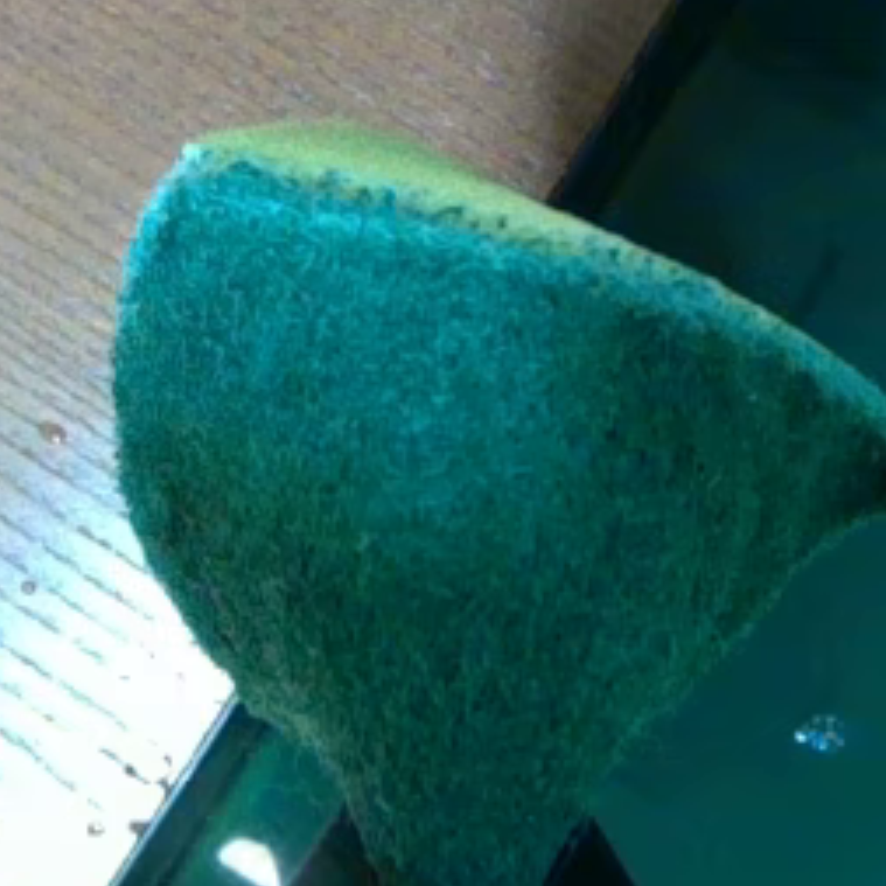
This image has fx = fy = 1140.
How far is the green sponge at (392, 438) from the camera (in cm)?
8.0
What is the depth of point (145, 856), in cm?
19.7
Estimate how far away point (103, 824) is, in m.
0.205
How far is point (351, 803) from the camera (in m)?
0.079
